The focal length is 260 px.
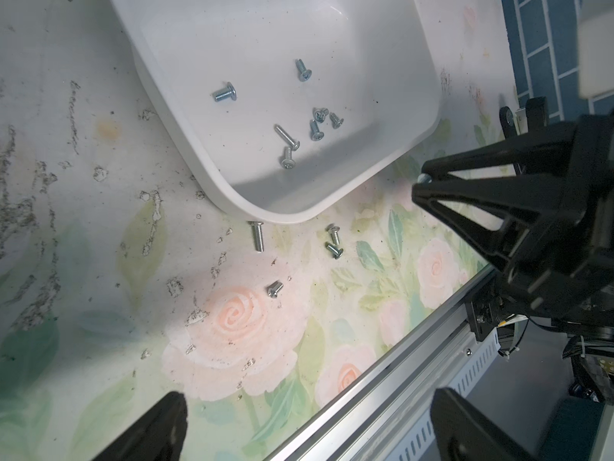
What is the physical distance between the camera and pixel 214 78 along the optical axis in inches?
7.88

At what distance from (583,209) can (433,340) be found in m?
0.25

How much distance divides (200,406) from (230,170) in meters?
0.16

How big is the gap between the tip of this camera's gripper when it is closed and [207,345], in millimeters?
118

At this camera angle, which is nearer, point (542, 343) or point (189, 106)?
point (189, 106)

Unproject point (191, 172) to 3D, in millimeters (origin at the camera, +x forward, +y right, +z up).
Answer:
(185, -82, 37)

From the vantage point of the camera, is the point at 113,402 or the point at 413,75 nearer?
the point at 113,402

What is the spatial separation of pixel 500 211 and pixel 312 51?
8.22 inches

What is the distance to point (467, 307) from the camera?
0.37m

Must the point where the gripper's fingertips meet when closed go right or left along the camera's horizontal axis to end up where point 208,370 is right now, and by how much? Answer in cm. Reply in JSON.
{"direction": "left", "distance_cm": 7.2}

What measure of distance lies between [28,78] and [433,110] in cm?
29.2

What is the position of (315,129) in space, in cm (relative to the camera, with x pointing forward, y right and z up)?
(24.7, 0.8, 8.7)

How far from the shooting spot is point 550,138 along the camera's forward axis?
15.3 centimetres

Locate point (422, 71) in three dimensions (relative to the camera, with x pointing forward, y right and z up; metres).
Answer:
(0.247, 0.108, 0.138)

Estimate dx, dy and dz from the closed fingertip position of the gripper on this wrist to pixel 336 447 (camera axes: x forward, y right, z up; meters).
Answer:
(0.143, 0.027, -0.139)

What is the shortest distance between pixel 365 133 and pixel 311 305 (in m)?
0.18

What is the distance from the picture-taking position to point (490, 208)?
0.507 feet

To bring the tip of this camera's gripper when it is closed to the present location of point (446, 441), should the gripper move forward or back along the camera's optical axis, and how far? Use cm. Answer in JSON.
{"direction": "back", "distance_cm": 2.0}

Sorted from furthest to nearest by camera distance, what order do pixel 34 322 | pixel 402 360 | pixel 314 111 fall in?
pixel 402 360, pixel 314 111, pixel 34 322

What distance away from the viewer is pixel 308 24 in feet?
0.82

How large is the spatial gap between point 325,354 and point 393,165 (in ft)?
0.69

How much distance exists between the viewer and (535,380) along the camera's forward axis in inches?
19.08

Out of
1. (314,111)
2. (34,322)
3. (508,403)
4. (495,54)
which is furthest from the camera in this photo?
(495,54)

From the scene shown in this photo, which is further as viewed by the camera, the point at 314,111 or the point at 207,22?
the point at 314,111

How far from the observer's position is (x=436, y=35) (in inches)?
15.15

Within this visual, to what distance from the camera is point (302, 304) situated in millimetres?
227

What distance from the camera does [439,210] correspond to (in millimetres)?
183
